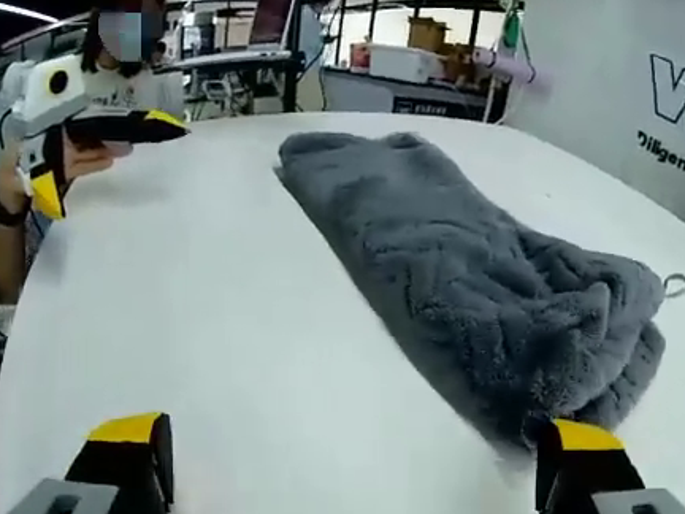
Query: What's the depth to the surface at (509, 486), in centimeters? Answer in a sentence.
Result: The z-distance from the camera to the surface at (509, 486) is 10.6 centimeters.
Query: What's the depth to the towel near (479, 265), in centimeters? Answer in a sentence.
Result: The z-distance from the camera to the towel near (479, 265) is 17.7 centimeters.
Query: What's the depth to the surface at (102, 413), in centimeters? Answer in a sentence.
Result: The z-distance from the camera to the surface at (102, 413) is 11.3 centimeters.
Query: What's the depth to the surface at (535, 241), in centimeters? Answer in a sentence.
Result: The z-distance from the camera to the surface at (535, 241) is 19.1 centimeters.
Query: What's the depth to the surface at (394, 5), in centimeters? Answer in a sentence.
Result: The z-distance from the camera to the surface at (394, 5) is 381.0 centimeters.
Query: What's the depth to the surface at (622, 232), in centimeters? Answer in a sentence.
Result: The z-distance from the camera to the surface at (622, 232) is 36.8 centimeters.
